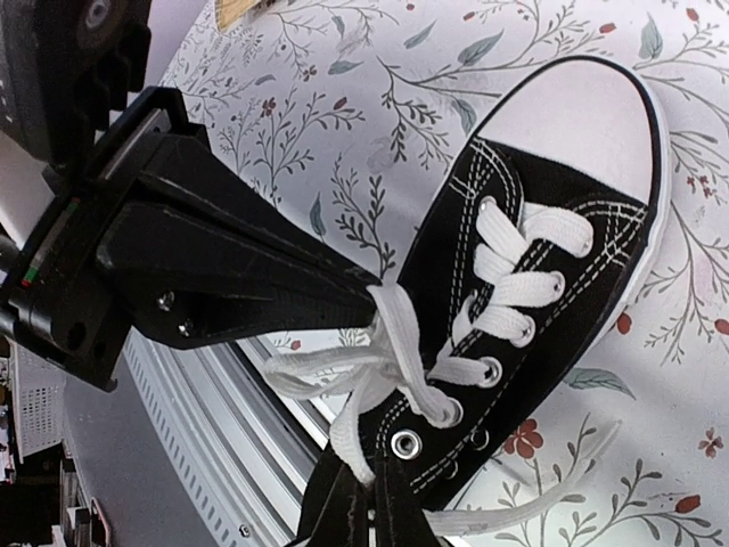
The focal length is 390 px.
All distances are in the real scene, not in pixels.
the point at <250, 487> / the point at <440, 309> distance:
19 cm
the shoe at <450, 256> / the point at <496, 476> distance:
10 cm
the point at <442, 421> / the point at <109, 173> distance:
12 cm
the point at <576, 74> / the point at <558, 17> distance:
8 cm
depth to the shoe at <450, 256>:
14 cm
